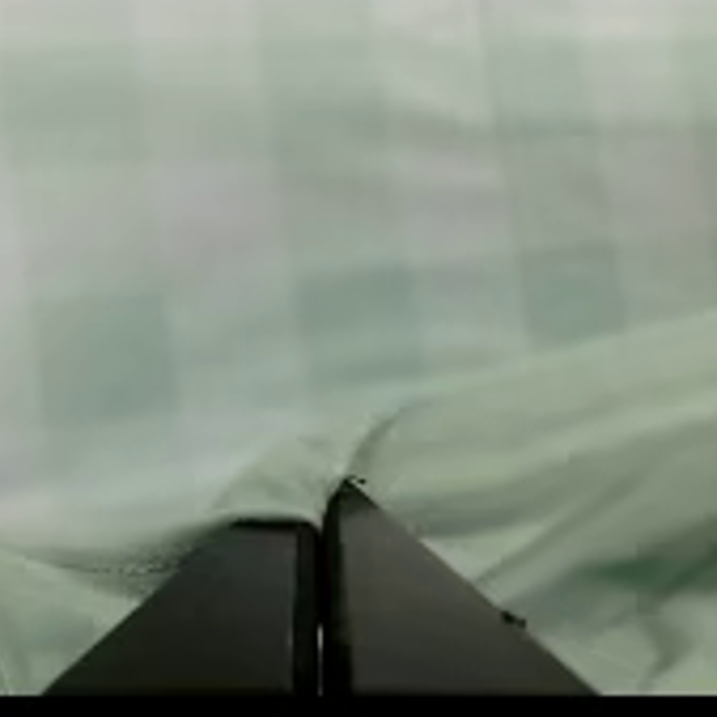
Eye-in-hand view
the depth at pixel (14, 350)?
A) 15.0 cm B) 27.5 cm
B
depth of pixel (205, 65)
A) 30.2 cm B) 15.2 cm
A
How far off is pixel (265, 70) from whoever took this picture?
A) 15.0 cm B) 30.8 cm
B
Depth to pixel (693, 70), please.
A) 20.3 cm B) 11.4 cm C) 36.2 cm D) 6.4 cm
C
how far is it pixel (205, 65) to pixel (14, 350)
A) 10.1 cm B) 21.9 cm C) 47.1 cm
A
